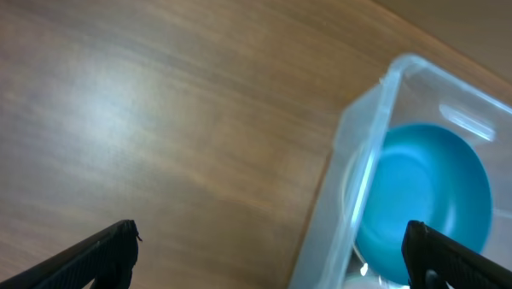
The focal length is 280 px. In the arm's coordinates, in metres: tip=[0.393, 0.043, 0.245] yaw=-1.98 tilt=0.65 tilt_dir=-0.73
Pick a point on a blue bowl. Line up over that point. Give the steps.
Blue bowl: at (429, 189)
Spot straight below the gripper: (223, 193)
Error right in the picture: about 0.279 m
Error up in the picture: about 0.004 m
Picture right, in the arm's axes = (cos(yaw), sin(yaw)) = (cos(-1.98), sin(-1.98)) = (-0.398, -0.917)
Picture up, in the arm's axes = (-sin(yaw), cos(yaw)) = (0.917, -0.398)
Move = error right * picture right + error up * picture up = 0.279 * (-0.398, -0.917) + 0.004 * (0.917, -0.398) = (-0.107, -0.257) m
New position = tip + move = (0.393, 0.043) + (-0.107, -0.257) = (0.286, -0.214) m
Length of the move = sqrt((-0.107)^2 + (-0.257)^2) = 0.278 m
Lined up to begin with (within 0.02 m)? 0.278 >= 0.02, so no
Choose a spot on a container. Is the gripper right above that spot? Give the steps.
Container: at (418, 95)
Spot straight below the gripper: (223, 193)
Error right in the picture: about 0.215 m
Error up in the picture: about 0.116 m
Picture right, in the arm's axes = (cos(yaw), sin(yaw)) = (cos(-1.98), sin(-1.98)) = (-0.398, -0.917)
Picture up, in the arm's axes = (-sin(yaw), cos(yaw)) = (0.917, -0.398)
Move = error right * picture right + error up * picture up = 0.215 * (-0.398, -0.917) + 0.116 * (0.917, -0.398) = (0.021, -0.243) m
New position = tip + move = (0.393, 0.043) + (0.021, -0.243) = (0.414, -0.200) m
Length of the move = sqrt(0.021^2 + (-0.243)^2) = 0.244 m
Lined up (within 0.02 m)? 0.244 >= 0.02, so no
